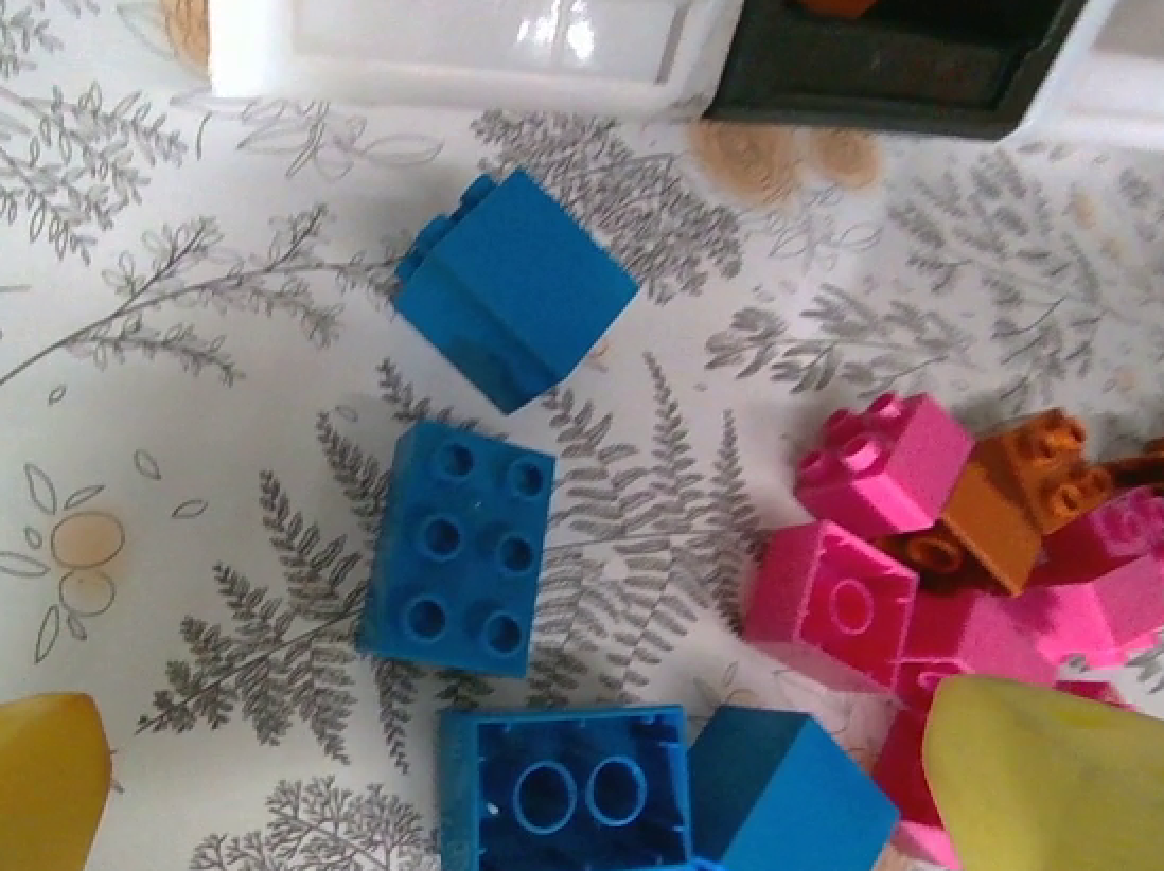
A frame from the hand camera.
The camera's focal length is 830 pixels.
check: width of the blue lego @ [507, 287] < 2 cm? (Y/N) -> N
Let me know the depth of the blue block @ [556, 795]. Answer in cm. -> The blue block @ [556, 795] sits about 16.2 cm away.
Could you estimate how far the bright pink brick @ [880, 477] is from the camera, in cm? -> The camera is 20.1 cm from the bright pink brick @ [880, 477].
